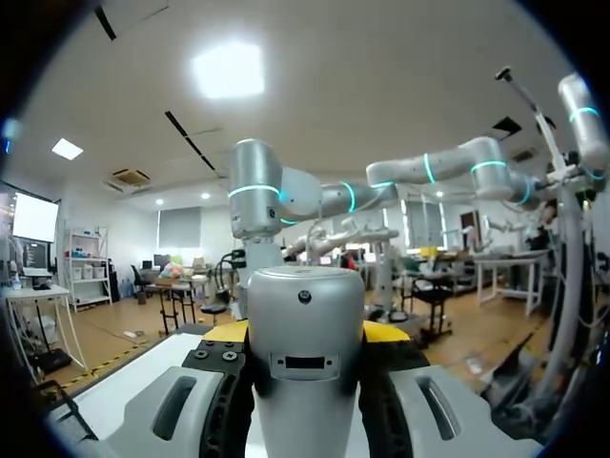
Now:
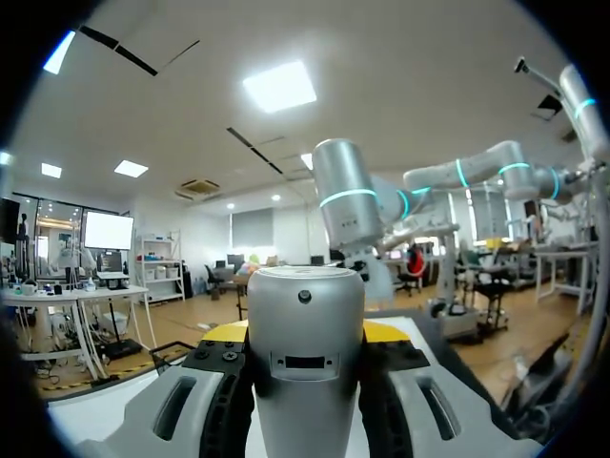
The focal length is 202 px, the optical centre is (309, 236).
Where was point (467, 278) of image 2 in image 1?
[405, 284]
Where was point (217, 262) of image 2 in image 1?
[144, 263]
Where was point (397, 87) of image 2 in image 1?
[351, 88]
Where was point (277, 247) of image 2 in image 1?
[203, 249]
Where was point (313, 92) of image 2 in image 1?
[262, 81]
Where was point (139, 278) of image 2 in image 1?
[67, 277]
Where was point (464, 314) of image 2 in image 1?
[406, 320]
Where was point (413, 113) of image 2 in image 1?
[360, 117]
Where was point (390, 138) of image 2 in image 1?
[331, 141]
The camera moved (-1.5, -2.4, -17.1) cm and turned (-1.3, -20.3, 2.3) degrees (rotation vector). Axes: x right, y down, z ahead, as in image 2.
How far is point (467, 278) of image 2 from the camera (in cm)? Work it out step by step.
In image 1: (405, 284)
Lens distortion: too large to triangulate
Depth: about 200.2 cm
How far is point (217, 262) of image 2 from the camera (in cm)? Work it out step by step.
In image 1: (144, 263)
Lens distortion: too large to triangulate
Depth: about 551.9 cm
